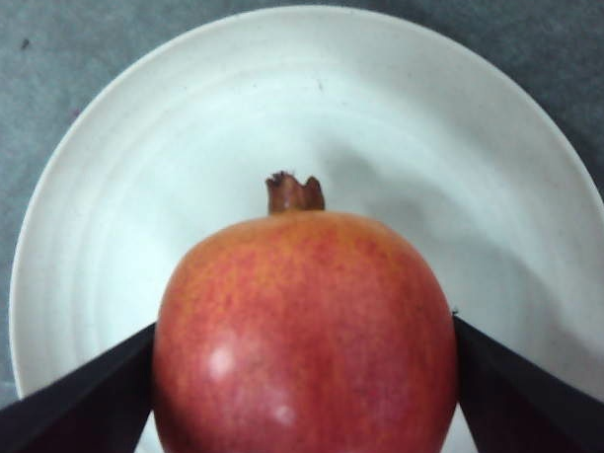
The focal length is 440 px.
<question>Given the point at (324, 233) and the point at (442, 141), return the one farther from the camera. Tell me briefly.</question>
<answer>the point at (442, 141)</answer>
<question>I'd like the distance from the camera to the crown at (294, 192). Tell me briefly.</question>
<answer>I'd say 11.4 cm.</answer>
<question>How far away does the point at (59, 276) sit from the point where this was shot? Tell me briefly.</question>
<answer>16.9 cm or so.</answer>
